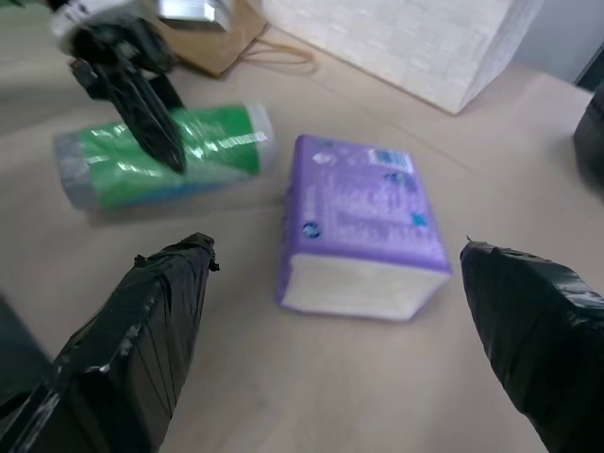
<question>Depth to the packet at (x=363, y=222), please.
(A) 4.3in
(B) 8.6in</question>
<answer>B</answer>
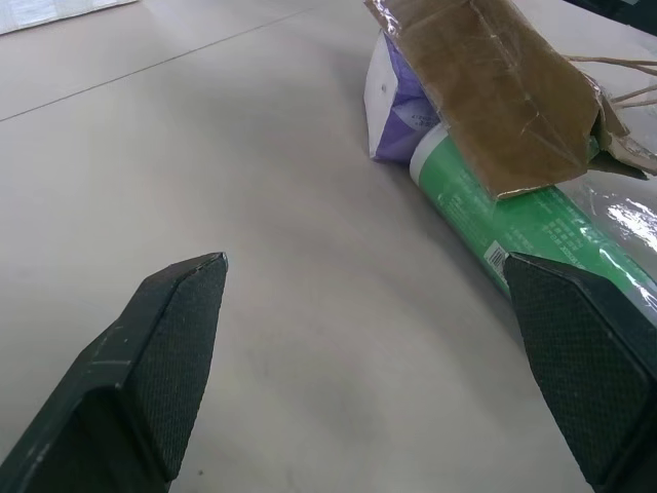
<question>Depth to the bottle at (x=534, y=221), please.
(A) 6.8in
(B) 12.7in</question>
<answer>A</answer>
